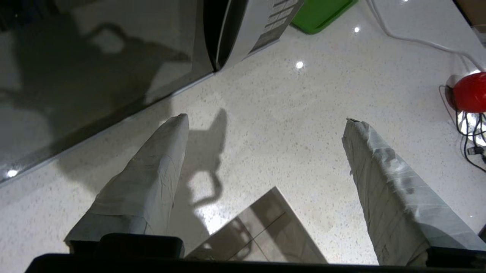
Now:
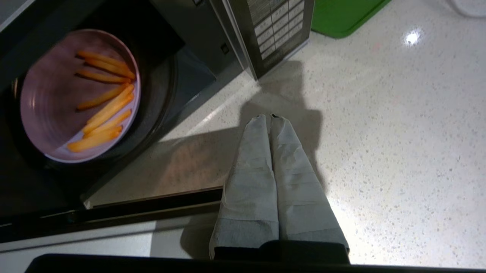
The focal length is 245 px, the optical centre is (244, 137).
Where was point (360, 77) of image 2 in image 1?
[326, 69]
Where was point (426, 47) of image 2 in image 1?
[368, 53]
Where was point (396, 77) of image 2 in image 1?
[352, 73]
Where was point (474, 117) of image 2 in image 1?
[400, 108]
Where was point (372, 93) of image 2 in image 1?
[336, 84]
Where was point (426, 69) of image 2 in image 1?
[370, 70]
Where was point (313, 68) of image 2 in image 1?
[289, 57]
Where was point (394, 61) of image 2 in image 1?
[349, 60]
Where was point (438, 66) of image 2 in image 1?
[377, 69]
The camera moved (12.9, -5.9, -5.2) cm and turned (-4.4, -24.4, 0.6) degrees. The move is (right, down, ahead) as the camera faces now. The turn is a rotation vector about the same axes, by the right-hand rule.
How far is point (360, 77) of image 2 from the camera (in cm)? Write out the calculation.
Match in image 1: (326, 69)
Lens distortion: small
Corrected for the turn = (326, 69) rotated by (4.4, 24.4, -0.6) degrees = (476, 22)
Parallax in x = 476 − 360 = 116 px
Pixels from centre = 476 − 244 = 232 px
Depth = (focal length × move right − pixels from centre × move ahead) ÷ parallax = (245 × 12.9 − 232 × (-5.2)) ÷ 116 = (3160.5 − (-1206.4)) ÷ 116 = 4366.9 ÷ 116 = 37.6 cm
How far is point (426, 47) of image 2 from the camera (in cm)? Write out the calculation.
Match in image 1: (368, 53)
Lens distortion: small
Corrected for the turn = (368, 53) rotated by (4.4, 24.4, -0.6) degrees = (558, -14)
Parallax in x = 558 − 426 = 132 px
Pixels from centre = 558 − 244 = 314 px
Depth = (focal length × move right − pixels from centre × move ahead) ÷ parallax = (245 × 12.9 − 314 × (-5.2)) ÷ 132 = (3160.5 − (-1632.8)) ÷ 132 = 4793.3 ÷ 132 = 36.3 cm
